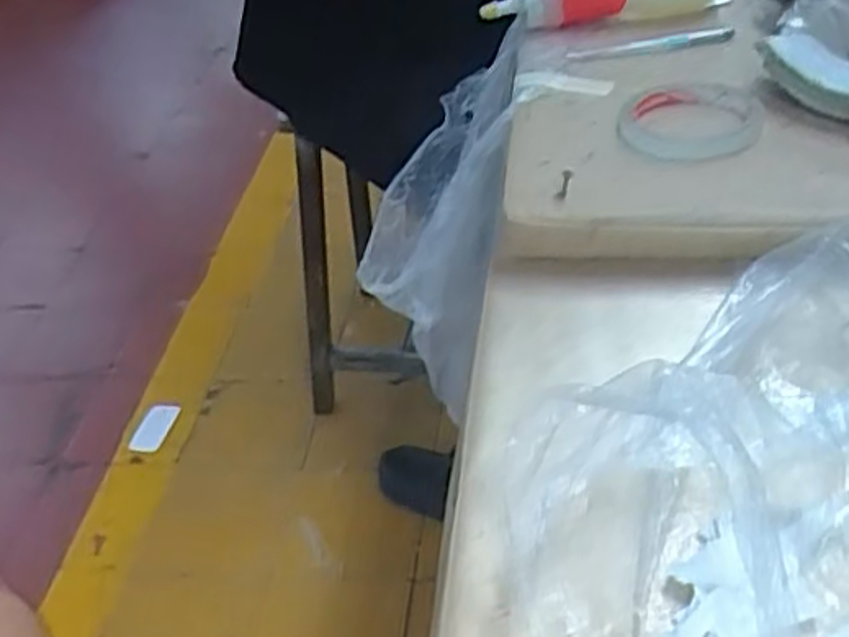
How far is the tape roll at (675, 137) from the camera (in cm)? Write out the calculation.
Edge pixels: (616, 124), (762, 124)
True span ≈ 10.3 cm
Span in the image = 762 - 616 = 146 px
Focal length ≈ 960 px
Distance from the camera = focal length × true span / span in the image = 960 × 10.3 / 146 = 67.7 cm
